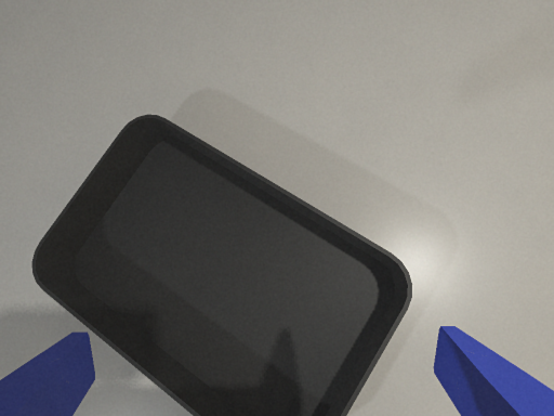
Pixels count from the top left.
**Question:** Distance from camera to the tray at (221, 280): does it exceed 21 cm?
A) Yes B) No
**Answer:** A)

**Question:** Camera distance of the surface at (373, 341)?
A) 12 cm B) 24 cm
**Answer:** B)

**Question:** Depth of the surface at (411, 56) from the viewer?
A) 103 cm B) 17 cm C) 31 cm D) 56 cm
**Answer:** C)

**Question:** is the surface at (215, 272) nearer to camera compared to the surface at (63, 86)
A) No B) Yes
**Answer:** B)

**Question:** How far is the surface at (446, 281) from me, looking through this camera?
A) 17 cm B) 26 cm C) 12 cm D) 39 cm
**Answer:** B)

